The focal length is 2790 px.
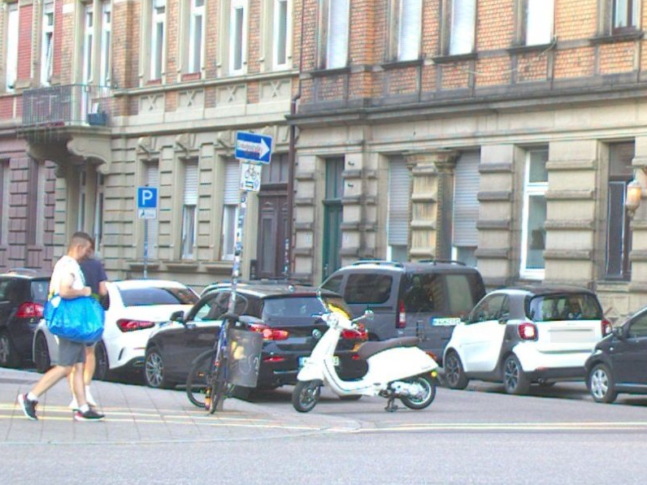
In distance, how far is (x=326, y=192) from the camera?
178ft

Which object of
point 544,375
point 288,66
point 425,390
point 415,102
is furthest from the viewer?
point 288,66

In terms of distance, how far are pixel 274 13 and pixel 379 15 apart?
5.30 metres

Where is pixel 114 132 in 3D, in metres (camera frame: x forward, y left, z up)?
(63.35, 4.76, 2.49)

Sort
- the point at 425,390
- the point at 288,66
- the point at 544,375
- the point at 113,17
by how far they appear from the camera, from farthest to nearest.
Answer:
the point at 113,17, the point at 288,66, the point at 544,375, the point at 425,390

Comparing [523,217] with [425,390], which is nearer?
[425,390]

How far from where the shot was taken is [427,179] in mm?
51222

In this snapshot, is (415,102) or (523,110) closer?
(523,110)

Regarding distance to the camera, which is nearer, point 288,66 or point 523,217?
point 523,217

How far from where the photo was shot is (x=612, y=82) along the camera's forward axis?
44.8 meters

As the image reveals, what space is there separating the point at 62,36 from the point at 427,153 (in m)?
20.3

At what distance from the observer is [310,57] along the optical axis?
184 feet

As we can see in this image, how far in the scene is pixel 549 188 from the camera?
47.1 meters

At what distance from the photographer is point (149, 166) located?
63.1 m

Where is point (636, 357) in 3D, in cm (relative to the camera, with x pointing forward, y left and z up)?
(3751, -421, -153)

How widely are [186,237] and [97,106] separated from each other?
249 inches

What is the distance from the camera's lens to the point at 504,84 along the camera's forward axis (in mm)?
48230

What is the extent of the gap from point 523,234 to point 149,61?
17876 mm

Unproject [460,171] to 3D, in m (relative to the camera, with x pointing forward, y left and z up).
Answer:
(49.41, -2.43, 1.27)

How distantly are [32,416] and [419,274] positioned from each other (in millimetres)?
16457

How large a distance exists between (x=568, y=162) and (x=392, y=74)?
18.7 ft

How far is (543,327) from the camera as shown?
39.2 meters

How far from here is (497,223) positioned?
160ft
